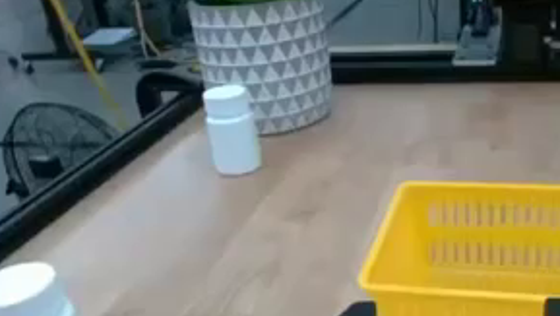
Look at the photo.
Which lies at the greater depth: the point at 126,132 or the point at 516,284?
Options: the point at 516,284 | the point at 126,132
the point at 126,132
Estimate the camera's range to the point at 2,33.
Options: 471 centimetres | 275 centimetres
471 centimetres
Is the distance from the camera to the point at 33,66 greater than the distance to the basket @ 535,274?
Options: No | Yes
Yes
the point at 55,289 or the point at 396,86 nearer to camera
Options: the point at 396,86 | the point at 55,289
the point at 55,289
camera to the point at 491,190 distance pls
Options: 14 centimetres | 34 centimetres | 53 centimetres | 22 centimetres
34 centimetres
